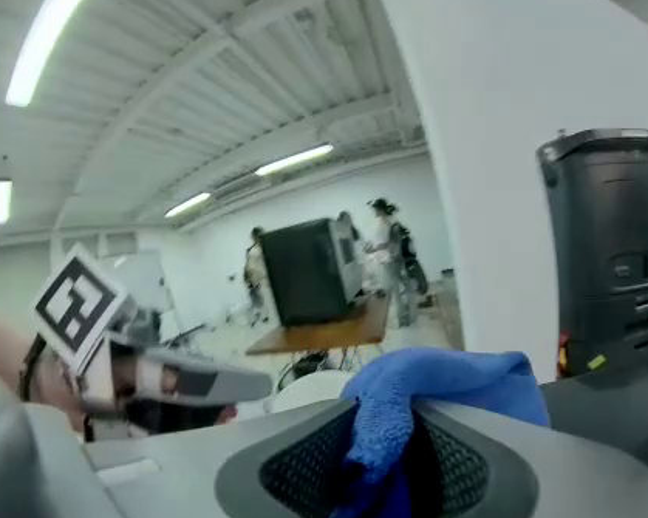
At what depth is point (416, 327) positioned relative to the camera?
8.699 ft

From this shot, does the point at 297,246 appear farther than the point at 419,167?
No

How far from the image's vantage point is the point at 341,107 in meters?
2.787

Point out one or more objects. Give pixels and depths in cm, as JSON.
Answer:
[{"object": "mug", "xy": [297, 388], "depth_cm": 20.4}]

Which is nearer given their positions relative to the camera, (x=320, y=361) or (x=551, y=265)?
(x=551, y=265)

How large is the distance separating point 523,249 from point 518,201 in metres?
0.119

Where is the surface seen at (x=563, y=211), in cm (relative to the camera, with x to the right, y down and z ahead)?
(81.8, -20.2, 54.6)

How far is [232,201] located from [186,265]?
181.2cm

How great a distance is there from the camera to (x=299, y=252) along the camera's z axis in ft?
3.637

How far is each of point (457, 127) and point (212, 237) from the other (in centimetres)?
545.0

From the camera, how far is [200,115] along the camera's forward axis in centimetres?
249.5

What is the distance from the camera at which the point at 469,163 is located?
18.40 inches

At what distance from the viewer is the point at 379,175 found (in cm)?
414.9

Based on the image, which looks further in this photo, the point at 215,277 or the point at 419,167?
the point at 215,277

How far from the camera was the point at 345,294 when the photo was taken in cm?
106.0

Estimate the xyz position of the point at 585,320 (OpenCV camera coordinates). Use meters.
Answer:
(0.901, 0.199, 0.474)

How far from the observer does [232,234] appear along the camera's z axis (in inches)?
196.76

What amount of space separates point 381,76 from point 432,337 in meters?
2.991
